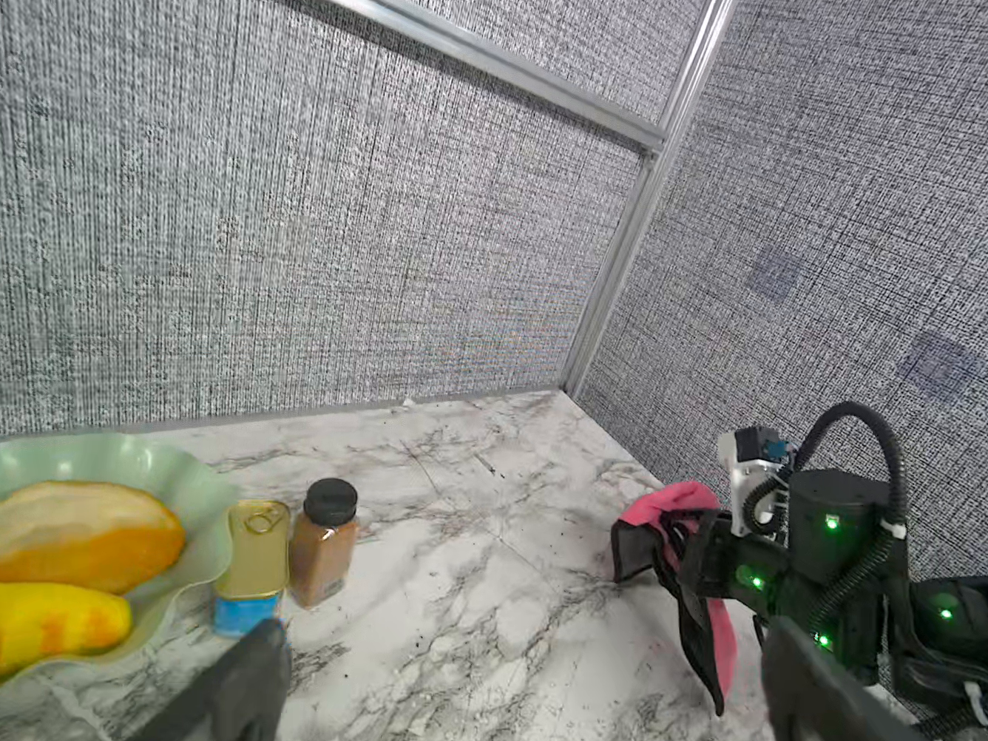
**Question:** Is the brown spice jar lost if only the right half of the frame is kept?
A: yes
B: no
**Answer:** A

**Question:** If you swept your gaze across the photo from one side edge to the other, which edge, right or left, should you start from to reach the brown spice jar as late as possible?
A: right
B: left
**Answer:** A

